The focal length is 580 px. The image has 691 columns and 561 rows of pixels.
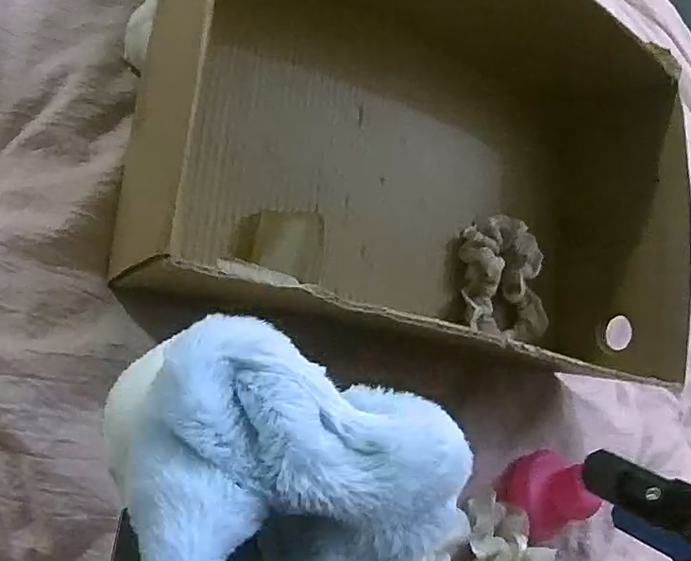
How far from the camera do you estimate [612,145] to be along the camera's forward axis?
13.61 inches

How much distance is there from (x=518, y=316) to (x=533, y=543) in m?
0.127

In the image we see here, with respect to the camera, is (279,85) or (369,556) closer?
(369,556)

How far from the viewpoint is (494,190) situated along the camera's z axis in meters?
0.340

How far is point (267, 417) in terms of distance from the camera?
98 millimetres

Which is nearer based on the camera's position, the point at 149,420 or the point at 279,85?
the point at 149,420

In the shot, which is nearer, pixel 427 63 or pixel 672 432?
pixel 427 63

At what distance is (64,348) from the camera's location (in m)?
0.187

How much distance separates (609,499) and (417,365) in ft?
0.372

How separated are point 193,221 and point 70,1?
15.1 cm

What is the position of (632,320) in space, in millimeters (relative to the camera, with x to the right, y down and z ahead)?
(172, 16, 316)

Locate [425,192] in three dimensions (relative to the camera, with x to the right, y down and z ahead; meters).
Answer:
(0.044, -0.048, 0.312)

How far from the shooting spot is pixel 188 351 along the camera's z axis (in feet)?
0.329

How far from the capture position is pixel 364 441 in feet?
0.342

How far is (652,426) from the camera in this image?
1.237ft

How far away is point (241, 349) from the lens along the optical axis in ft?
0.337

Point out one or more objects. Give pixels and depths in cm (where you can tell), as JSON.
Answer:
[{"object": "fluffy light-blue plush cloth", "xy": [287, 458], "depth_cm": 9.7}, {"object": "duck", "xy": [547, 491], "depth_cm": 26.5}, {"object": "open cardboard box", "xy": [164, 127]}, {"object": "taupe scrunchie", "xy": [499, 274], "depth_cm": 31.0}]

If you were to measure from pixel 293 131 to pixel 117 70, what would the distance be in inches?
3.59
